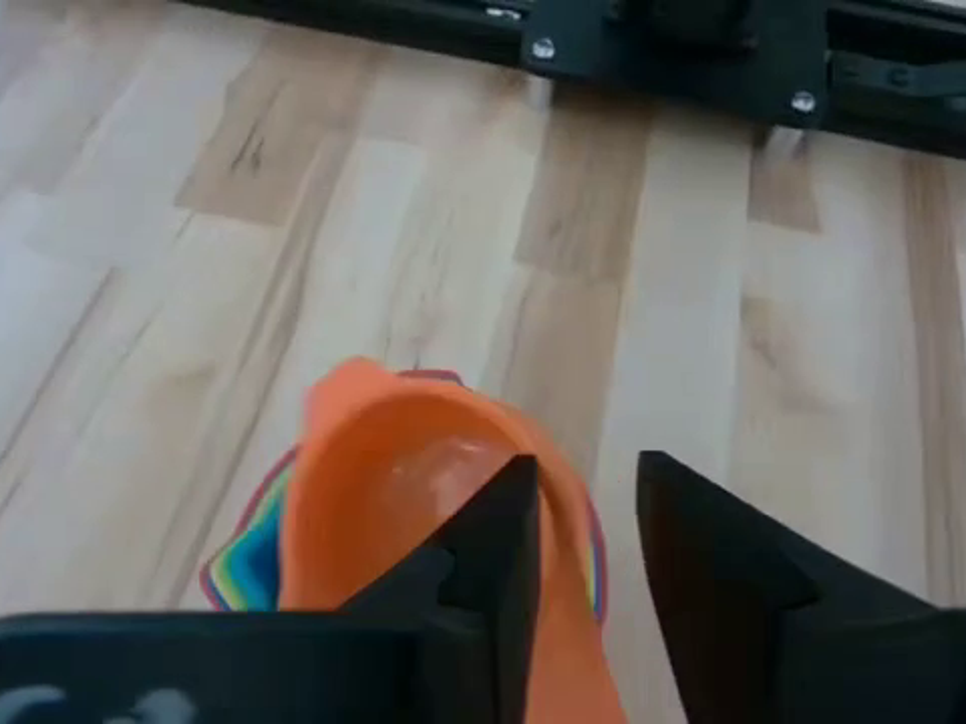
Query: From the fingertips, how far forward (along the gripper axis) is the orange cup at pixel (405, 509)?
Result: 31 mm
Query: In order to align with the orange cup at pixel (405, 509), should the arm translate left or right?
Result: Left
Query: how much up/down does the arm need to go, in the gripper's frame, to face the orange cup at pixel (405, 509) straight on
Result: 25 mm down
